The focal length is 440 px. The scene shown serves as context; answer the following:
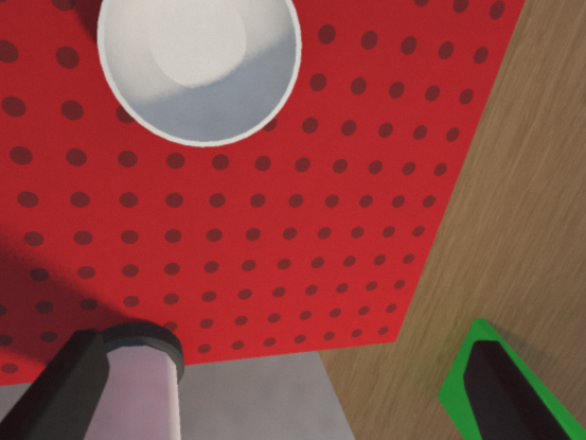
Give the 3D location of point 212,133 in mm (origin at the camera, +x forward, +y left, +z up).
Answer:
(279, 51, 55)

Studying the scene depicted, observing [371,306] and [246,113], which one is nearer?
[246,113]

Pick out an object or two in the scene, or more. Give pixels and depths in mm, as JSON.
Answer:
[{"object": "bowl", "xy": [199, 48], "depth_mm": 275}]

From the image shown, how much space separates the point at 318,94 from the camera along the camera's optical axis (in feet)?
1.044

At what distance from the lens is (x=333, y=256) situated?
0.404 m

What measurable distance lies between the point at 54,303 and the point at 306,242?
0.688ft

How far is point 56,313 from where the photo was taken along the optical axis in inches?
13.88

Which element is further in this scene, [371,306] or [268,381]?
[268,381]

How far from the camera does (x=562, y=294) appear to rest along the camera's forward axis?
6.242 ft

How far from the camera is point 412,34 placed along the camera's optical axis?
1.032 ft

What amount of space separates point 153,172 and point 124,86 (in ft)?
0.249

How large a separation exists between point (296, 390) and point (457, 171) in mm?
442

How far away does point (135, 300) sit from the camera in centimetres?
36.8

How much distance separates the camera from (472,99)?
0.357 metres

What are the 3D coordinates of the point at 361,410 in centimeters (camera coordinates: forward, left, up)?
(193.8, -30.2, -83.7)

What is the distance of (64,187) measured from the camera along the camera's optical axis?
30.1 cm

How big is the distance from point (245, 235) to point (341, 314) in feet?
0.486
